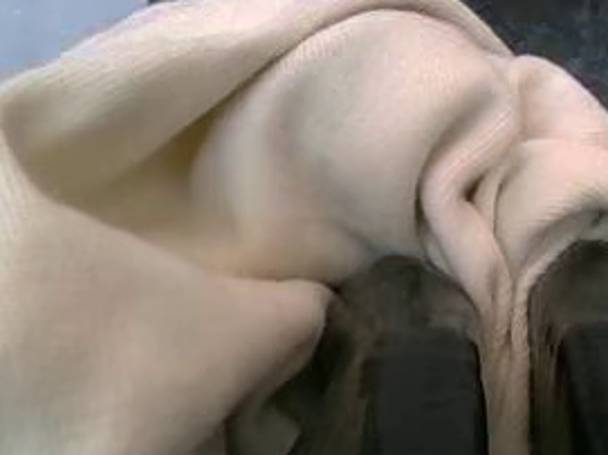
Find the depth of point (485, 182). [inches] Roughly 3.4 inches from the viewpoint.
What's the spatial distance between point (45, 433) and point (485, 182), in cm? ~4.6 centimeters
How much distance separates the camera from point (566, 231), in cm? It's 8.4 centimeters away.
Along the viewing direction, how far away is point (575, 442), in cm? Looks like 6.3 centimeters.
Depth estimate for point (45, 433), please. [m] Looks like 0.068 meters.
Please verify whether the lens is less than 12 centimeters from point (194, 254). yes
